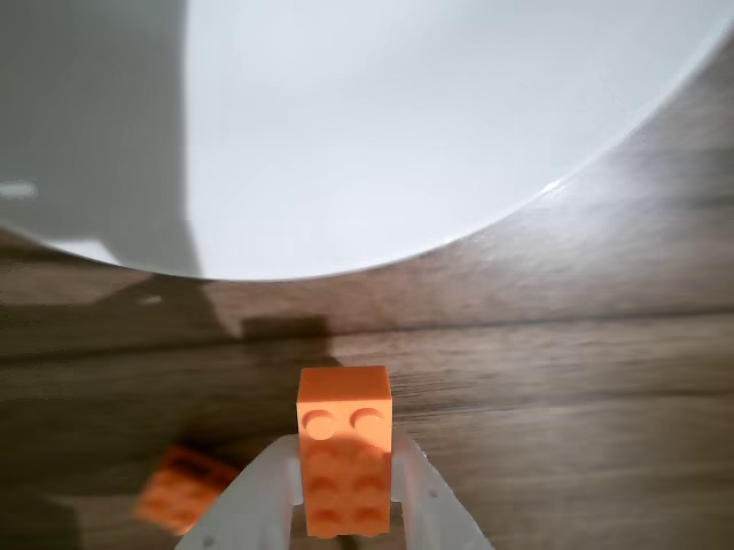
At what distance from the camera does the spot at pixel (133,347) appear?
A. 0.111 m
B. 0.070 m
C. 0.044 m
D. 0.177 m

A

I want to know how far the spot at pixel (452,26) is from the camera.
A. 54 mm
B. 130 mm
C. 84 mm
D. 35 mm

C

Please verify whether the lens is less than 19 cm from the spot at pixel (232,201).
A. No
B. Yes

B

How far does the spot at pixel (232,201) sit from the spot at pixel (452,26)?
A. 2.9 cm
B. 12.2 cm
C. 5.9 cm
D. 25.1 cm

C

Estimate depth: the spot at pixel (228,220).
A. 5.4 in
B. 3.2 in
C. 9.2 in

B

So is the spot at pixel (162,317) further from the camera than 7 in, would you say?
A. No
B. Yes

A

